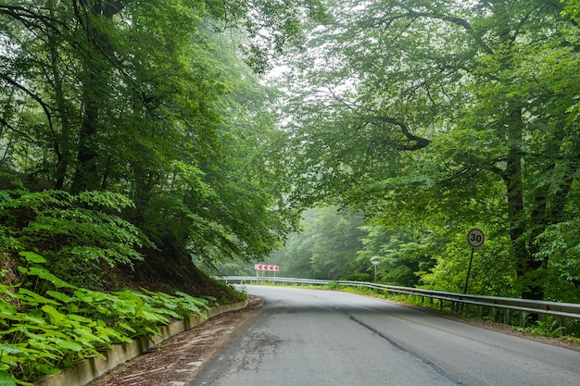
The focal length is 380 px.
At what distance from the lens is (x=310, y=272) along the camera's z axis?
152 feet

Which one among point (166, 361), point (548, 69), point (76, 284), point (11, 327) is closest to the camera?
point (11, 327)

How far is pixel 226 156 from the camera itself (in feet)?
38.3

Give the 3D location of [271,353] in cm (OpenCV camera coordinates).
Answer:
(-29, 242, 574)

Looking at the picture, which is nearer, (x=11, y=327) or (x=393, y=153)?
(x=11, y=327)

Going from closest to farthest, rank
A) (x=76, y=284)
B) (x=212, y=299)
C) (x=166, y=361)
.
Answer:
1. (x=166, y=361)
2. (x=76, y=284)
3. (x=212, y=299)

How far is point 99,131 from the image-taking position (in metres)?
7.73

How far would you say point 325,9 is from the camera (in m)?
9.86

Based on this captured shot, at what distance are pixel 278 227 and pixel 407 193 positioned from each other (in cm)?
614

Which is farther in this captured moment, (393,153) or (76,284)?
(393,153)

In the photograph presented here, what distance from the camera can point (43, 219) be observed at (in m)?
5.71

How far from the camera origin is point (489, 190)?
13.2 m

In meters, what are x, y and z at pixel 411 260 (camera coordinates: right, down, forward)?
(7.81, 4.33, 24.33)

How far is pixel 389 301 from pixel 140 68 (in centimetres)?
1589

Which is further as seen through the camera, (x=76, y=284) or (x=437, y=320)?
(x=437, y=320)

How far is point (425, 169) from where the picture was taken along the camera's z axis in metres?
11.2

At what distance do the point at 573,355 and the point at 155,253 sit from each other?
36.1ft

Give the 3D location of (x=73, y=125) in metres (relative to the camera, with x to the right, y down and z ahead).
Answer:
(-4.36, -1.36, 7.65)

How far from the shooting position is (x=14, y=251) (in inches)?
242

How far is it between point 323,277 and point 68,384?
43.1 meters

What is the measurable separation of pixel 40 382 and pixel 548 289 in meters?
13.3

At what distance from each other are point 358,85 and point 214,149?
7.31 m

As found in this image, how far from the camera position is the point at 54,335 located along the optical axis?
391cm
